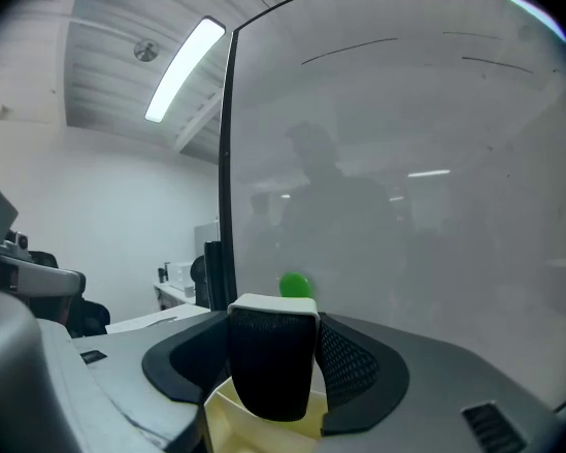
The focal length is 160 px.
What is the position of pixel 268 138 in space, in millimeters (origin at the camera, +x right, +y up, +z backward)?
(-16, 100, -165)

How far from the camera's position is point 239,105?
19.6cm

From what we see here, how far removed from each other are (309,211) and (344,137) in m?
0.074

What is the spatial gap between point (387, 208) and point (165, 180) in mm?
2704

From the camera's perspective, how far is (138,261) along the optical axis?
1.534m

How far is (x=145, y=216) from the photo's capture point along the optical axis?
5.540 feet

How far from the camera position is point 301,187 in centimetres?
14.2

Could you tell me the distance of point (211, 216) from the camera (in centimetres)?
255.3

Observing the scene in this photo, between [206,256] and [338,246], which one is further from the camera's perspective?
[206,256]

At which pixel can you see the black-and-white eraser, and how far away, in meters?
(273, 359), 0.075 meters

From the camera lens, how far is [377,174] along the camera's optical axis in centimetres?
11.1

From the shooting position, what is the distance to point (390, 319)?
0.096 m

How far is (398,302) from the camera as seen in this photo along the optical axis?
0.314ft

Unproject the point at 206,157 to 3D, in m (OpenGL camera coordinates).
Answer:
(-1.411, 1.307, -2.606)

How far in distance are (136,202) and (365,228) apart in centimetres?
252.4

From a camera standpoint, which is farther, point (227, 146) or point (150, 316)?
point (150, 316)

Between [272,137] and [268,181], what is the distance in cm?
5.2

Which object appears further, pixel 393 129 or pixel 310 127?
pixel 310 127
